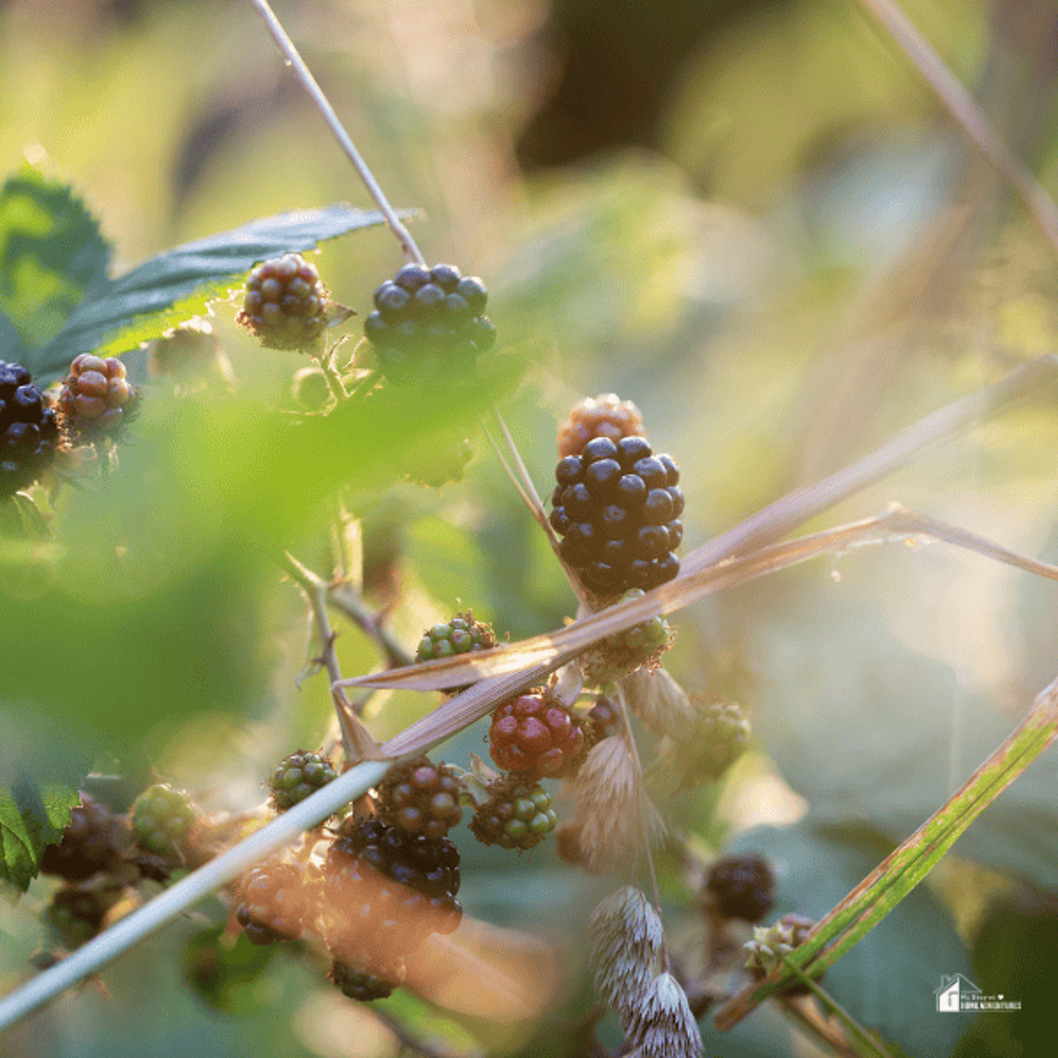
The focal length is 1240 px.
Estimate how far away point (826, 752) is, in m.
0.270
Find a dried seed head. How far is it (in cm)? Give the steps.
Position in the image: (612, 806)
Opposite edges: (610, 737), (616, 863)
Span in pixels = sqrt((616 - 610)^2 + (863 - 737)^2) = 126 px
Actual span: about 1.7 cm
Depth = focal length * actual span / span in pixels = 1240 * 1.7 / 126 = 16.7 cm
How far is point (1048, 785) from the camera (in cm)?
24.3
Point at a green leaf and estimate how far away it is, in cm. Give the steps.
Position in the image: (189, 283)
Opposite edges: (30, 367), (415, 212)
Span in pixels = sqrt((415 - 30)^2 + (367 - 212)^2) = 415 px
Actual span: about 6.3 cm
Depth = focal length * actual span / span in pixels = 1240 * 6.3 / 415 = 18.8 cm
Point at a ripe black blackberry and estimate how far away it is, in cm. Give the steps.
Position in the image: (619, 515)
Opposite edges: (607, 438), (626, 589)
Span in pixels = sqrt((626 - 607)^2 + (589 - 438)^2) = 152 px
Actual span: about 2.1 cm
Depth = focal length * actual span / span in pixels = 1240 * 2.1 / 152 = 17.1 cm
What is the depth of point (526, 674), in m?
0.159
